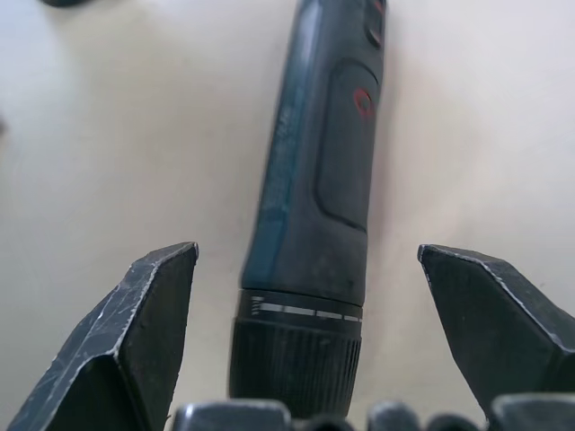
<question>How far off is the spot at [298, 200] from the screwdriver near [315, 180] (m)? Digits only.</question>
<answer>0.008</answer>
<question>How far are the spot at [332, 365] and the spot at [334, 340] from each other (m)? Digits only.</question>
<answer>0.006</answer>
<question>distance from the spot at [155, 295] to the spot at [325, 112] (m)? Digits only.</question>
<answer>0.068</answer>
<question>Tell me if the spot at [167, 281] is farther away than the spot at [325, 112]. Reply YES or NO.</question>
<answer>NO.</answer>
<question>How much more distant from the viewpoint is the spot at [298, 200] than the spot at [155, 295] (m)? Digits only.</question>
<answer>0.024</answer>
